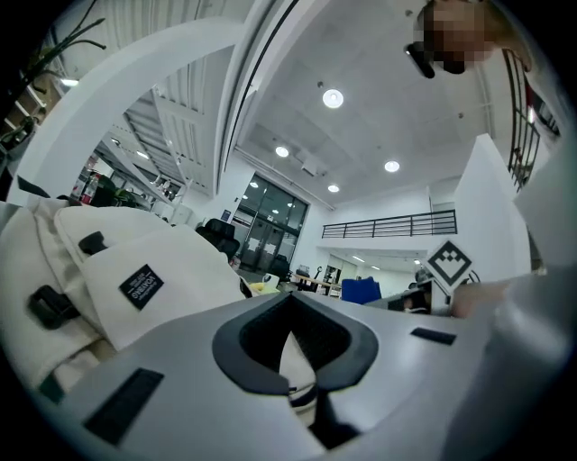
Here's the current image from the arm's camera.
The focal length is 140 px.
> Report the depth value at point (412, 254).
351.5 cm, roughly.
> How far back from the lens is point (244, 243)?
Around 564.1 cm.
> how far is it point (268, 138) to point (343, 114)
That's roughly 324.4 cm.
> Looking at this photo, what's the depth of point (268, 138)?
The depth is 531.1 cm.
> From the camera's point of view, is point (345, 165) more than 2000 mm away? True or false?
true
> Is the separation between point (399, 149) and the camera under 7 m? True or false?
true
